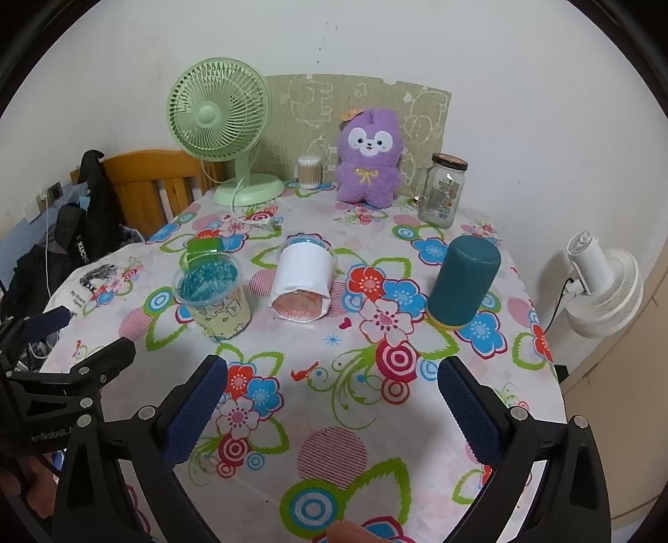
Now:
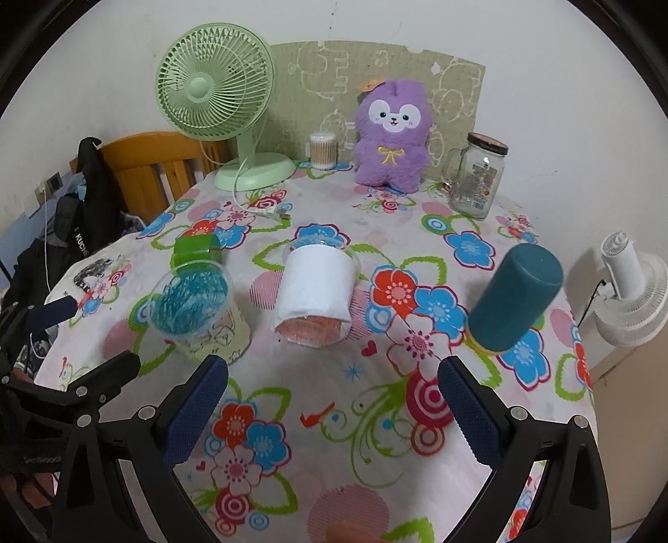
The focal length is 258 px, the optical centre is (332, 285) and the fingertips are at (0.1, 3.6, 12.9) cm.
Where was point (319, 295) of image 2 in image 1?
[306, 276]
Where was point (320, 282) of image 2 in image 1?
[307, 267]
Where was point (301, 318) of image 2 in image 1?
[292, 292]
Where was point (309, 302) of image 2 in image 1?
[299, 281]
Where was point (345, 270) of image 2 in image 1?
[327, 261]
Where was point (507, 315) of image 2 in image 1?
[454, 292]
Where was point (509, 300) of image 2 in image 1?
[453, 279]
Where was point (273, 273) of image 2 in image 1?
[269, 270]
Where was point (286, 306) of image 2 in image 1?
[280, 287]
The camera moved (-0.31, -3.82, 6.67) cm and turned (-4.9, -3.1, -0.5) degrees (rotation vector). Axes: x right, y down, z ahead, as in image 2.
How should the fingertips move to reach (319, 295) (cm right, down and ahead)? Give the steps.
Same point in image 1: (306, 276)
Lens distortion: small
Without the rotation = (306, 276) rotated by (4.9, 3.1, 0.5) degrees = (320, 254)
Parallax in y = 254 - 295 = -41 px
Pixels from centre = 254 - 285 = -31 px
Depth = (focal length · move down - pixels from centre · move ahead) / parallax = (258 · (-3.82) - (-31) · 6.67) / (-41) = (-985.56 - (-206.77)) / (-41) = -778.79 / (-41) = 19.0 cm
Right of the camera = (x - centre x) · depth / focal length = (319 - 332) · 19.0 / 258 = -1.0 cm
Down from the camera = (y - centre y) · depth / focal length = (295 - 285) · 19.0 / 258 = 0.7 cm
From the fingertips = (right, down, depth) - fingertips = (-1.0, 0.7, 19.0) - (0.1, 3.6, 12.9) = (-1.1, -2.9, 6.1) cm
Would the fingertips close on that exact spot? no
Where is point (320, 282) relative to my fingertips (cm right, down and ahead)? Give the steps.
Same point in image 1: (307, 267)
Lens distortion: small
Without the rotation = (307, 267) rotated by (4.9, 3.1, 0.5) degrees = (321, 245)
Parallax in y = 245 - 282 = -37 px
Pixels from centre = 245 - 285 = -40 px
Depth = (focal length · move down - pixels from centre · move ahead) / parallax = (258 · (-3.82) - (-40) · 6.67) / (-37) = (-985.56 - (-266.8)) / (-37) = -718.76 / (-37) = 19.4 cm
Right of the camera = (x - centre x) · depth / focal length = (320 - 332) · 19.4 / 258 = -0.9 cm
Down from the camera = (y - centre y) · depth / focal length = (282 - 285) · 19.4 / 258 = -0.2 cm
From the fingertips = (right, down, depth) - fingertips = (-0.9, -0.2, 19.4) - (0.1, 3.6, 12.9) = (-1.0, -3.8, 6.5) cm
Would the fingertips close on that exact spot? no
